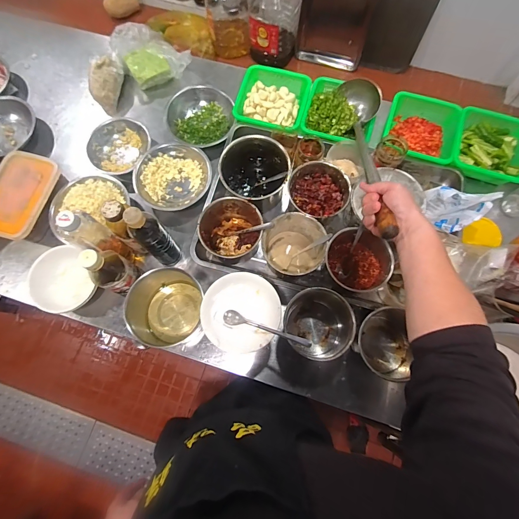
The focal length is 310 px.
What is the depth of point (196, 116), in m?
0.764
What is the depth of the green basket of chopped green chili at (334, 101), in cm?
77.0
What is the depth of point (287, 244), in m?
0.637
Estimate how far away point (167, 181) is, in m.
0.721
